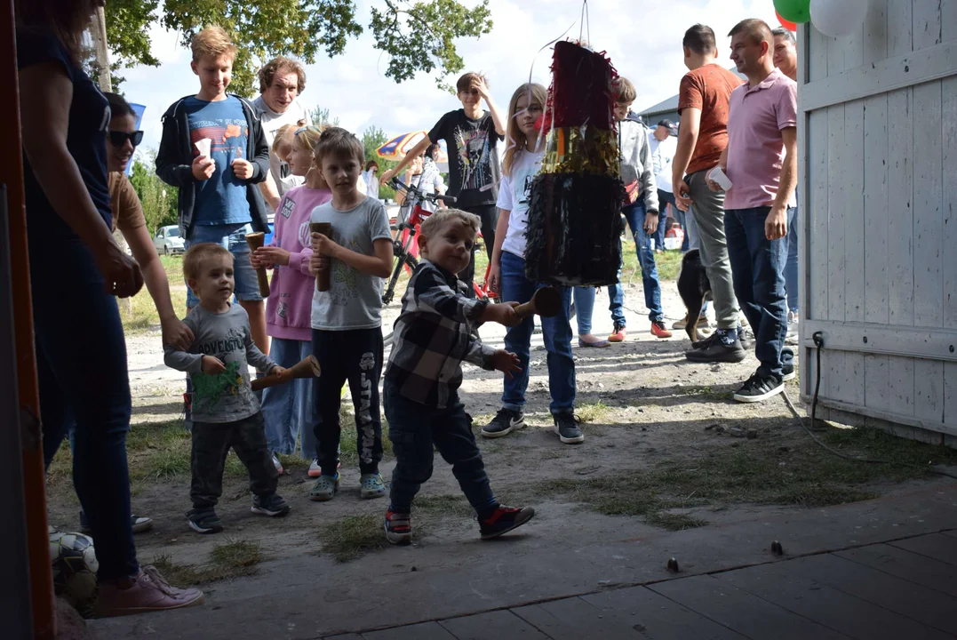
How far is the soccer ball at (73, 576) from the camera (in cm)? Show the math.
Endpoints: (76, 532), (76, 608)
Actual size: about 23.1 cm
Size in the image = 608 - 532 = 76 px
Focal length: about 930 px
Distance from the camera = focal length * actual size / size in the image = 930 * 23.1 / 76 = 282.7 cm
